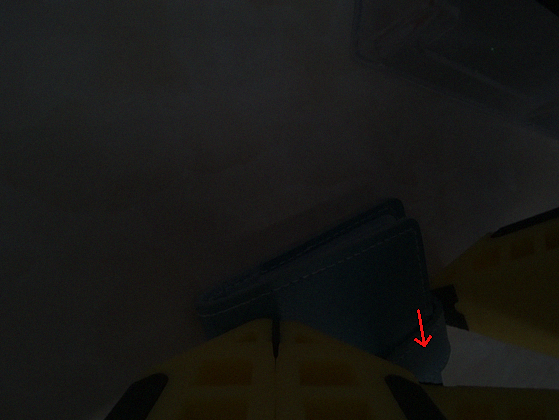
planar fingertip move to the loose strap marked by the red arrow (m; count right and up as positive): [0.050, -0.020]
